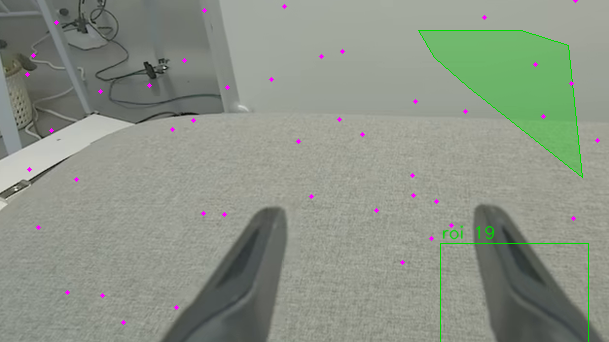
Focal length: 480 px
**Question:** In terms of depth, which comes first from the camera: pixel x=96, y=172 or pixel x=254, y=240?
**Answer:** pixel x=254, y=240

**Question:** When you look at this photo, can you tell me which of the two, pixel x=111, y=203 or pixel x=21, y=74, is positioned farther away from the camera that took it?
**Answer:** pixel x=21, y=74

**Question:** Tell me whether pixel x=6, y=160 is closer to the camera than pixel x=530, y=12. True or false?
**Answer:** false

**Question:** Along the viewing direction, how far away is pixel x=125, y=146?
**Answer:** approx. 17.2 inches

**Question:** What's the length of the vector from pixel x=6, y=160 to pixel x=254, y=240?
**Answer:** approx. 35.0 inches

